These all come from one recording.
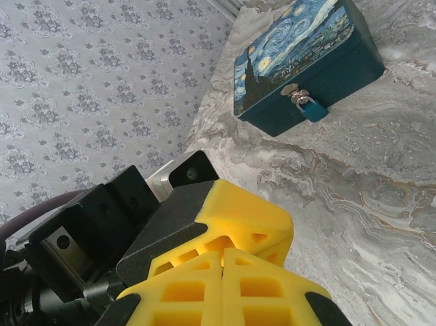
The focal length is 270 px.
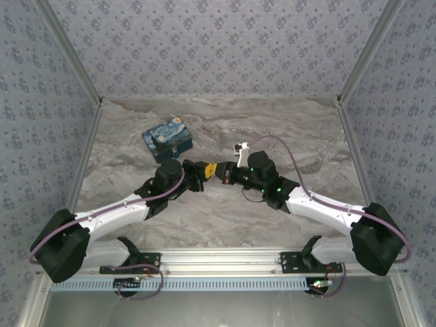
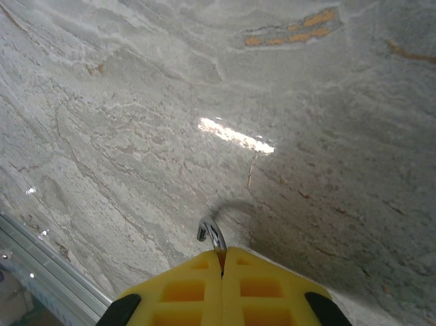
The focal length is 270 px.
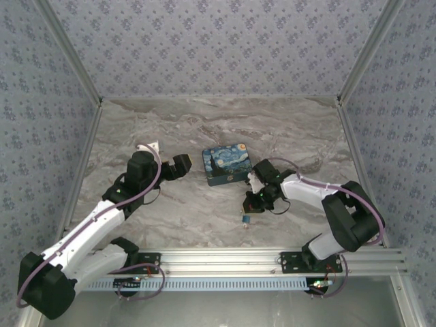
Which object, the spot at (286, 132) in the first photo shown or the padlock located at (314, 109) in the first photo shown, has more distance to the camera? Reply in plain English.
It's the spot at (286, 132) in the first photo shown.
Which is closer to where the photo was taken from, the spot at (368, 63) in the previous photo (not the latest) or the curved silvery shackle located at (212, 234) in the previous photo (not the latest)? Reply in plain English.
It looks like the spot at (368, 63) in the previous photo (not the latest) is nearer.
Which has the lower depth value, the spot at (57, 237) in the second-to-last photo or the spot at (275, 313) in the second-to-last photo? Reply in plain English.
Pretty sure it's the spot at (275, 313) in the second-to-last photo.
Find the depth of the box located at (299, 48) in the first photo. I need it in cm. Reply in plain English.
Looks like 30.6 cm.
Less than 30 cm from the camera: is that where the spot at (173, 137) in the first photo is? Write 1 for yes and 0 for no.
0
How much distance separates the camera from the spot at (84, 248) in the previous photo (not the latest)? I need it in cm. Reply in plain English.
About 18.8 cm.
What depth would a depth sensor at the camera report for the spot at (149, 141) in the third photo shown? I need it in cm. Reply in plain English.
I'd estimate 10.8 cm.
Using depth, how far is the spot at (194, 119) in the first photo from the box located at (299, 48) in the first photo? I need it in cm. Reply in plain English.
I'd say 44.8 cm.
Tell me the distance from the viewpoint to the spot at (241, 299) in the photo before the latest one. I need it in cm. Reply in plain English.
I'd say 6.2 cm.
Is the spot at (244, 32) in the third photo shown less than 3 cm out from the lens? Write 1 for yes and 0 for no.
0
